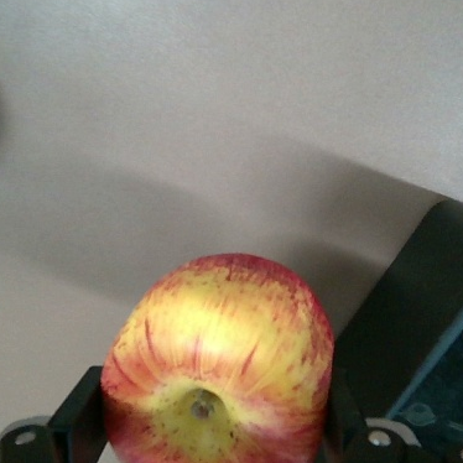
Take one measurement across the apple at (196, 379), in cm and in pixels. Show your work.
Actual size ~ 6.3 cm
Edge pixels: (104, 365), (325, 399)
Size in the image = sqrt((325 - 104)**2 + (399 - 365)**2) = 224 px
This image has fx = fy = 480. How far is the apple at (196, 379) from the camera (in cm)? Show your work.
Distance = focal length * actual size / size in the image = 480 * 6.3 / 224 = 13.5 cm
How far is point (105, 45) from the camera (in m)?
0.238
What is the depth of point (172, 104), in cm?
24.2
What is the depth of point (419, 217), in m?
0.246
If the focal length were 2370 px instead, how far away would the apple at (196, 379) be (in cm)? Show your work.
Distance = focal length * actual size / size in the image = 2370 * 6.3 / 224 = 66.7 cm
